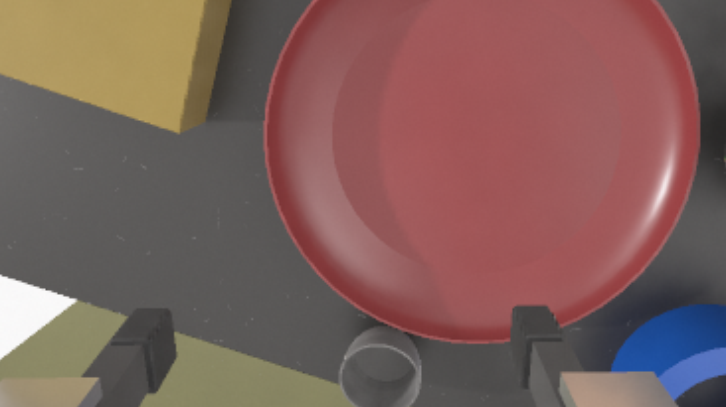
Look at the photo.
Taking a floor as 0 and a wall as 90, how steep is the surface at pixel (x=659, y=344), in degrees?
90°

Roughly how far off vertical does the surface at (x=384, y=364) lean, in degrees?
90°

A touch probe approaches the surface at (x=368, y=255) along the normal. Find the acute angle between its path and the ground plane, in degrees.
65°

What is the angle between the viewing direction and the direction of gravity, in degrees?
20°

